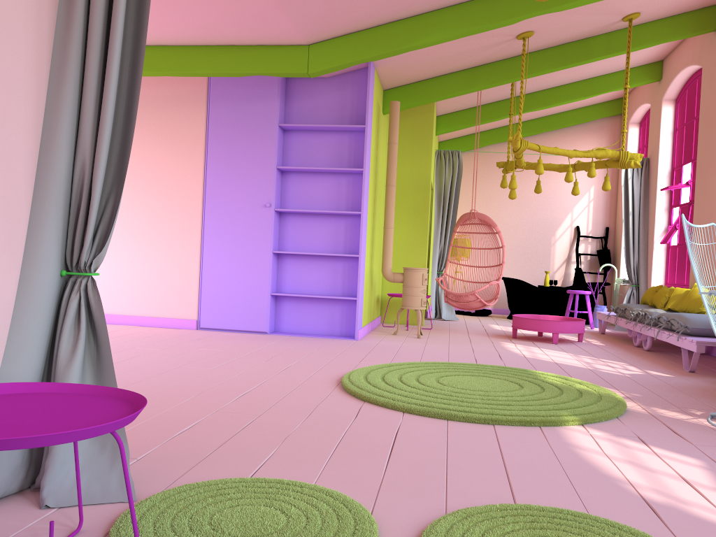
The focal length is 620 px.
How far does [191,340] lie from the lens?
6159 millimetres

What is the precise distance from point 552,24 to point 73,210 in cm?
610

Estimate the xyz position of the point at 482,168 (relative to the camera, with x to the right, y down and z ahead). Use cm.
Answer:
(240, -206, 1190)

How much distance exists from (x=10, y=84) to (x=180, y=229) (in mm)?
5067

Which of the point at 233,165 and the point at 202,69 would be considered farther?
the point at 233,165

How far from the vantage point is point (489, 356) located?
6.08 m

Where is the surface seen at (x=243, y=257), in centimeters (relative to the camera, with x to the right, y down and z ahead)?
(-128, -20, 694)

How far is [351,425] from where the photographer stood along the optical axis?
323cm

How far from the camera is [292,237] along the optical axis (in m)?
7.11

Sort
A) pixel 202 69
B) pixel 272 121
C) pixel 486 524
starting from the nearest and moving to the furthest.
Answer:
pixel 486 524 → pixel 202 69 → pixel 272 121

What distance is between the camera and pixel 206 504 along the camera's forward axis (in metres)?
2.04

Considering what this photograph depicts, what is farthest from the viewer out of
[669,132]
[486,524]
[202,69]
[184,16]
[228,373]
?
[669,132]

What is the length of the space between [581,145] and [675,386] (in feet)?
25.2

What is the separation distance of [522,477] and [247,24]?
4607mm

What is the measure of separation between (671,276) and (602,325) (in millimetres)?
1249

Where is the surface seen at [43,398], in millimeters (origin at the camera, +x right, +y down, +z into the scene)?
(-870, 341, 1717)

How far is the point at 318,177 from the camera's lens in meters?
7.06

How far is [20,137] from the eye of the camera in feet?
7.00

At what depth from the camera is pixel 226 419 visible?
322 centimetres

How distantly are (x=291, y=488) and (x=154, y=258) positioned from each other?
541 centimetres

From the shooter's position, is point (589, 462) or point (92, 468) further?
point (589, 462)

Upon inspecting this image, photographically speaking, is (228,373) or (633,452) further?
(228,373)

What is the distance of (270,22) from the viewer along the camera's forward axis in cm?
548
